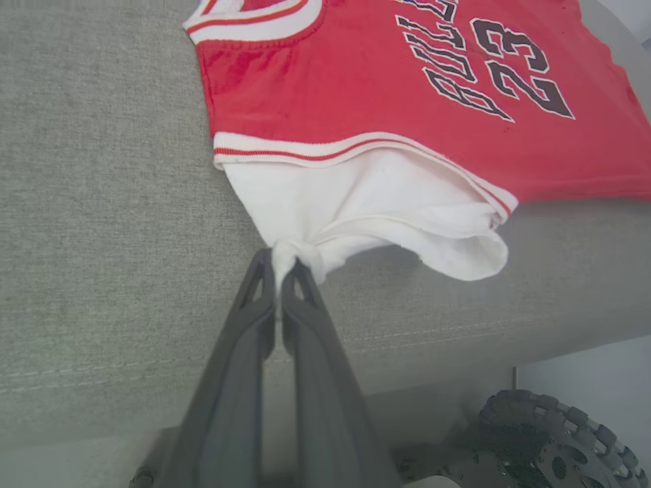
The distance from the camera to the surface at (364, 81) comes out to 21 centimeters.
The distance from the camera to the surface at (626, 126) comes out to 32 centimeters.
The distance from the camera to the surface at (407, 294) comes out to 21 centimeters.
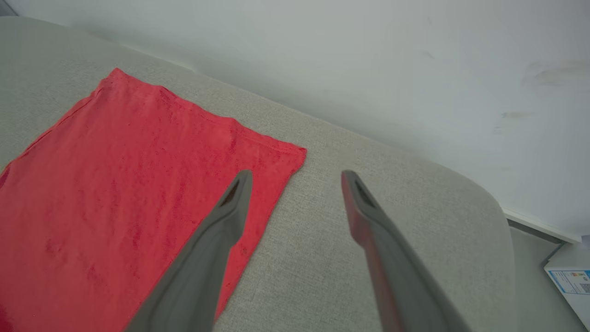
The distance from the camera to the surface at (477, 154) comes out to 51 centimeters.
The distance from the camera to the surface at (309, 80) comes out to 51 centimeters.
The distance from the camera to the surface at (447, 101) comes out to 43 centimeters.
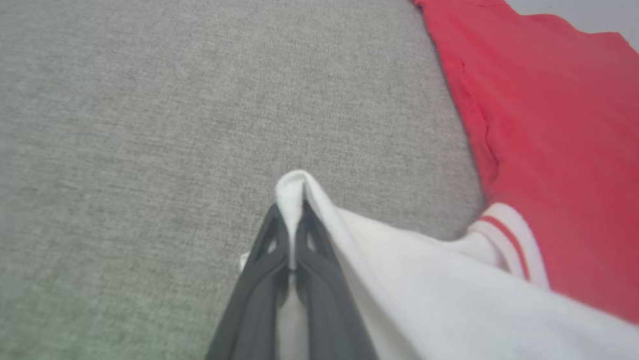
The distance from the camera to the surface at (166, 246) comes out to 9 centimeters.
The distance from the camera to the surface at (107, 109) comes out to 12 centimeters.
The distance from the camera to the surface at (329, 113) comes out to 14 centimeters.
